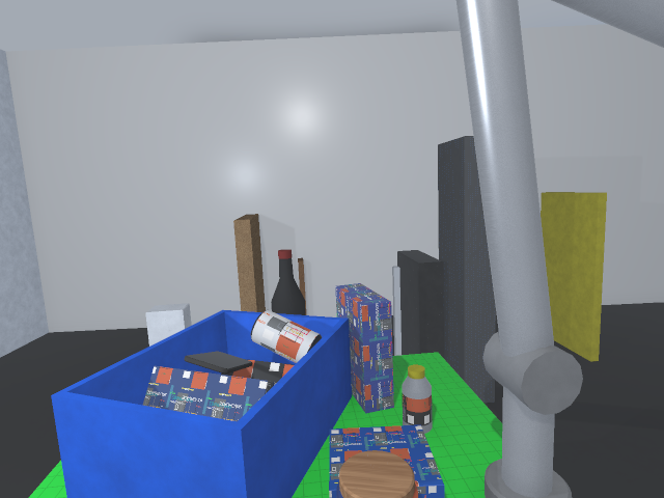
> Estimate the distance from the camera to the bottle at (x=417, y=398).
70.3 centimeters
> What's the distance to the box at (x=368, y=344) from the camera position?
76.7 centimeters
> The can at (x=283, y=336) and the spot at (x=439, y=299): how much farther off is the second one?
159.1 centimeters
> the depth at the phone at (x=218, y=361)?
68.2 centimeters
